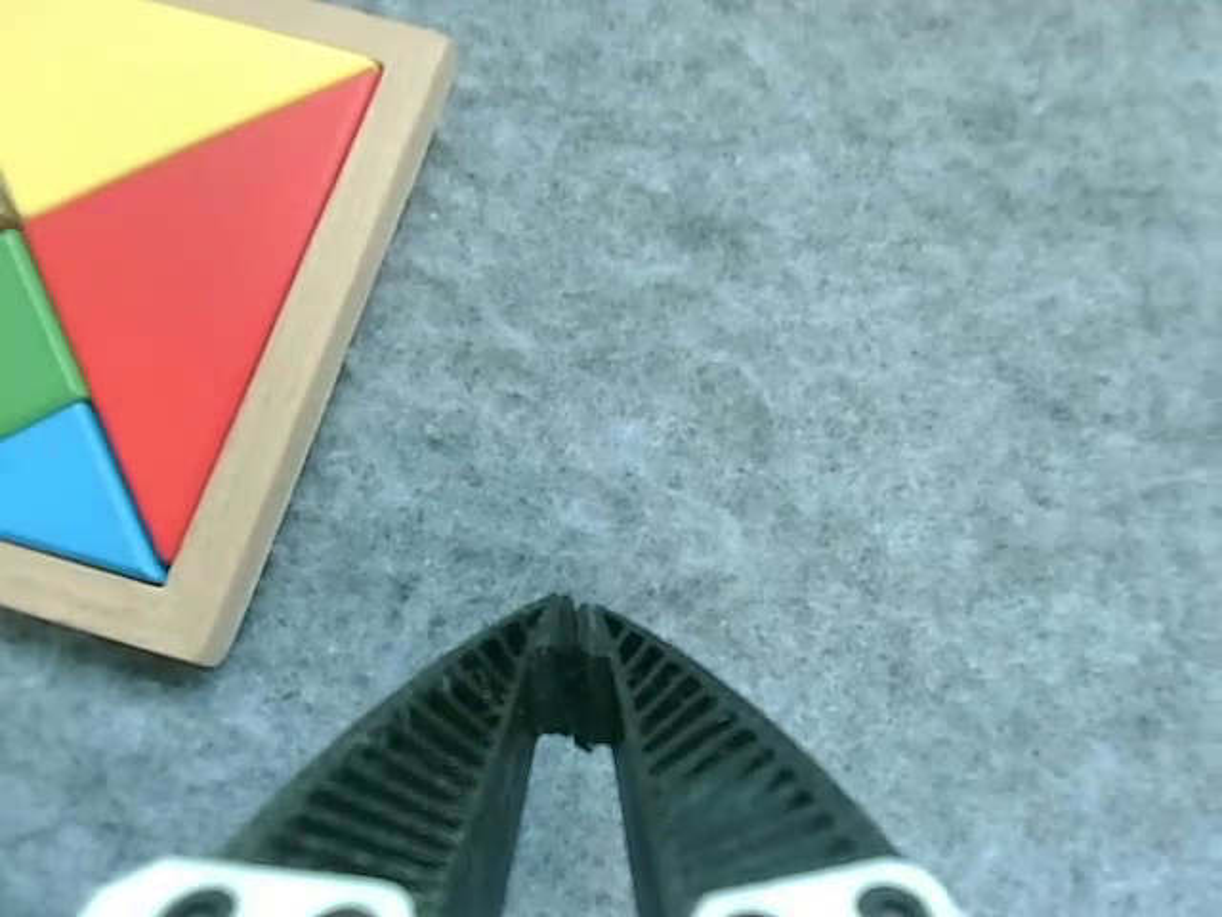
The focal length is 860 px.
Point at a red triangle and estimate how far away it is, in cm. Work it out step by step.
Pixel: (167, 268)
Edge pixels: (38, 217), (274, 317)
Apparent size = sqrt((274 - 38)^2 + (317 - 217)^2) = 256 px
Physical size ≈ 4.6 cm
Distance = focal length * physical size / apparent size = 860 * 4.6 / 256 = 15.5 cm
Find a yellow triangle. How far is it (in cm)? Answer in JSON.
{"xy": [111, 85], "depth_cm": 15.7}
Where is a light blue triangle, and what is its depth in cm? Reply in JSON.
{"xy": [65, 501], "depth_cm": 13.9}
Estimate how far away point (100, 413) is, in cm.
14.3
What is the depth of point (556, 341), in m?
0.158
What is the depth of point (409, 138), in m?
0.159
